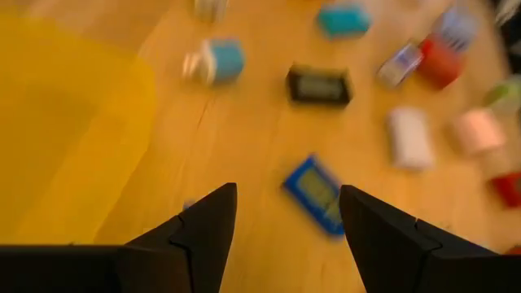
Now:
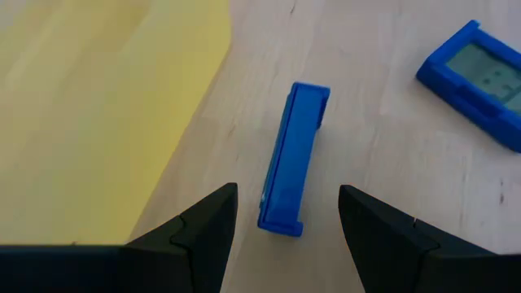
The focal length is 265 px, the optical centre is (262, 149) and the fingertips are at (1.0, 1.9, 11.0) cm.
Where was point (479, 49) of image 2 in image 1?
[316, 172]
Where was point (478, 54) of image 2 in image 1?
[315, 176]
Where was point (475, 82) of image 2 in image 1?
[312, 194]
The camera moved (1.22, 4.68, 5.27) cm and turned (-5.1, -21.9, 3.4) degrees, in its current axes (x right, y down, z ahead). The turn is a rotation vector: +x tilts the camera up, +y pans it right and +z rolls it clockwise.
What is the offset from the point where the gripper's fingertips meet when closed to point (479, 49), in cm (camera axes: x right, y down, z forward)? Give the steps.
In image 1: (316, 172)
Lens distortion: small
Without the rotation = (316, 172) rotated by (5.1, 21.9, -3.4) degrees = (437, 143)
Shift in y = 143 - 49 = 94 px
Pixels from centre = 143 - 149 = -6 px
Depth = (focal length * move down - pixels from centre * move ahead) / shift = (265 * 4.68 - (-6) * 5.27) / 94 = (1240.2 - (-31.62)) / 94 = 1271.82 / 94 = 13.5 cm
Right of the camera ~ 11.2 cm
Down from the camera ~ -5.2 cm
From the fingertips = (right, down, depth) - fingertips = (11.2, -5.2, 13.5) - (1.0, 1.9, 11.0) = (10.2, -7.1, 2.5) cm
Would the fingertips close on that exact spot? no
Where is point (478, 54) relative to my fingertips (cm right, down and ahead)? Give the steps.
In image 1: (315, 176)
Lens distortion: small
Without the rotation = (315, 176) rotated by (5.1, 21.9, -3.4) degrees = (436, 148)
Shift in y = 148 - 54 = 94 px
Pixels from centre = 148 - 149 = -1 px
Depth = (focal length * move down - pixels from centre * move ahead) / shift = (265 * 4.68 - (-1) * 5.27) / 94 = (1240.2 - (-5.27)) / 94 = 1245.47 / 94 = 13.2 cm
Right of the camera ~ 10.9 cm
Down from the camera ~ -4.8 cm
From the fingertips = (right, down, depth) - fingertips = (10.9, -4.8, 13.2) - (1.0, 1.9, 11.0) = (9.9, -6.7, 2.2) cm
Would the fingertips close on that exact spot? no
